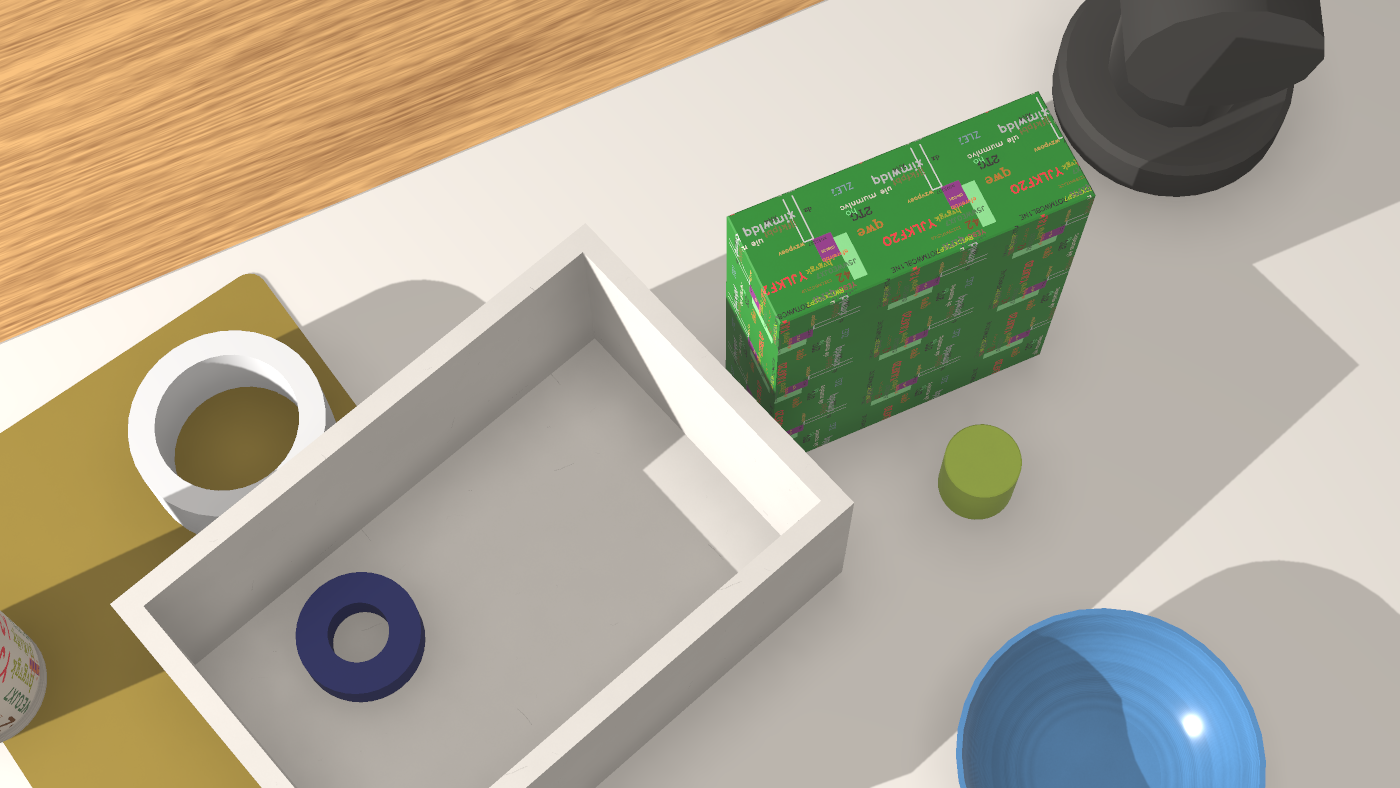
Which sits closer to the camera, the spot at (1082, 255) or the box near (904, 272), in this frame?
the box near (904, 272)

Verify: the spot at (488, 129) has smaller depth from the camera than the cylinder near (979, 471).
no

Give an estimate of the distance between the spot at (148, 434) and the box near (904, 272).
~42 centimeters

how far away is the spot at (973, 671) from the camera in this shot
~122 centimeters

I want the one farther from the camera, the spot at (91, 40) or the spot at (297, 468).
the spot at (91, 40)

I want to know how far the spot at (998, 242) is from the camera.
~109 centimeters

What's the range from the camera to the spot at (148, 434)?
~122 centimeters

